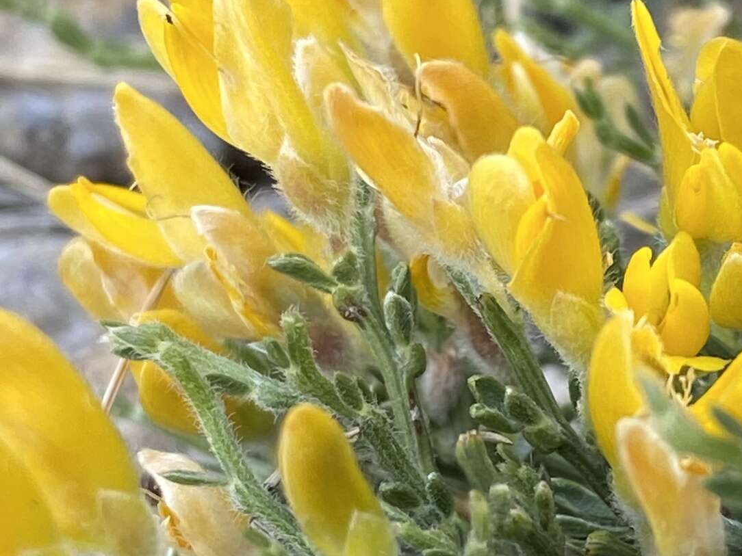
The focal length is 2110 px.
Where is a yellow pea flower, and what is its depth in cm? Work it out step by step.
Location: (544, 236)
Edge pixels: (516, 133), (580, 365)
Apparent size = √((580 - 516)² + (365 - 133)²) = 241 px
Real size ≈ 1.3 cm
Distance = focal length · real size / apparent size = 2110 · 1.3 / 241 = 11.4 cm
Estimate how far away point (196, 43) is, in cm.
12.4
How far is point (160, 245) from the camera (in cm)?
13.0
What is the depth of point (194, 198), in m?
0.13
